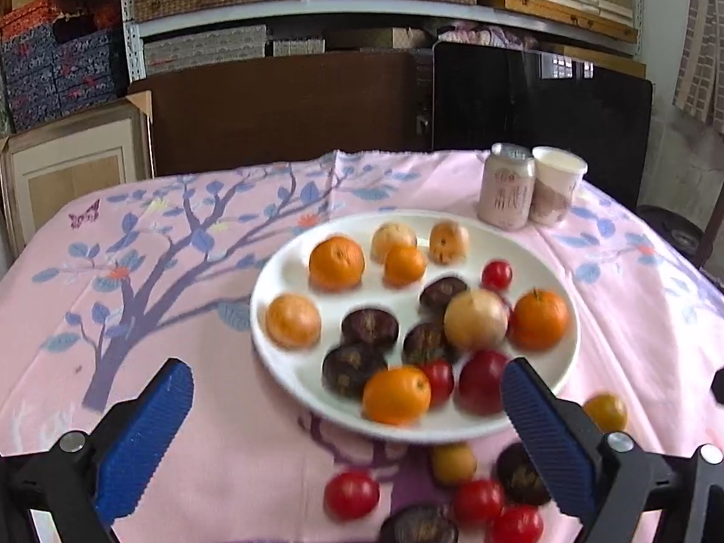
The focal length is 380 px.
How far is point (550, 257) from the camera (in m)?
0.38
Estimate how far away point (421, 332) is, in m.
0.26
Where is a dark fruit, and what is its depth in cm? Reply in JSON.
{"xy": [417, 539], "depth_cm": 14.6}
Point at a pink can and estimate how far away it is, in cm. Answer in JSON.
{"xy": [507, 185], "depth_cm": 39.8}
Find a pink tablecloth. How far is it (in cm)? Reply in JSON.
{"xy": [45, 320], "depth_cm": 29.1}
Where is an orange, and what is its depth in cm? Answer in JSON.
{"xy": [396, 395], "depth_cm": 19.2}
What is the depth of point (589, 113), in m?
1.07
